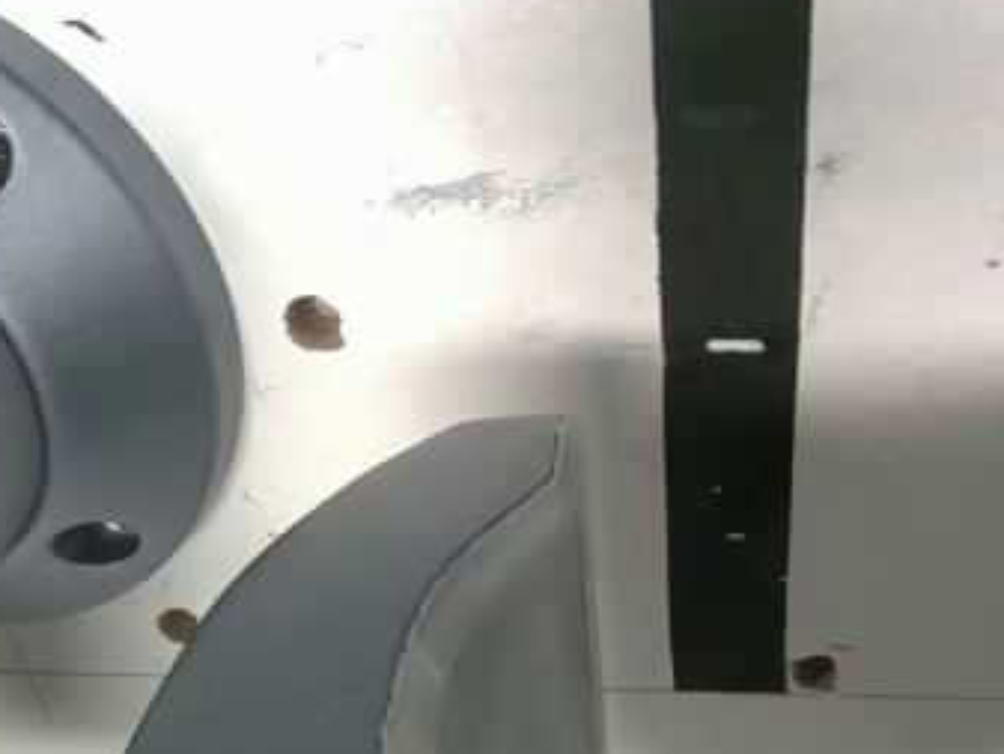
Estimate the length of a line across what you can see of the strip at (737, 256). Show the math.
Actual size ≈ 2.0 cm
Edges: (659, 256), (802, 256)
Size in pixels = 802 - 659 = 143 px
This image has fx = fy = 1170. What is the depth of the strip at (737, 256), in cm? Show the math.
Depth = focal length * actual size / size in pixels = 1170 * 2.0 / 143 = 16.4 cm
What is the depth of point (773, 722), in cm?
21.3
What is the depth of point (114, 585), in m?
0.192
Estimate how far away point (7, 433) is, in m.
0.159
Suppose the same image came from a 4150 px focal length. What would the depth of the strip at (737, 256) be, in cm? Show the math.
Depth = focal length * actual size / size in pixels = 4150 * 2.0 / 143 = 58.0 cm
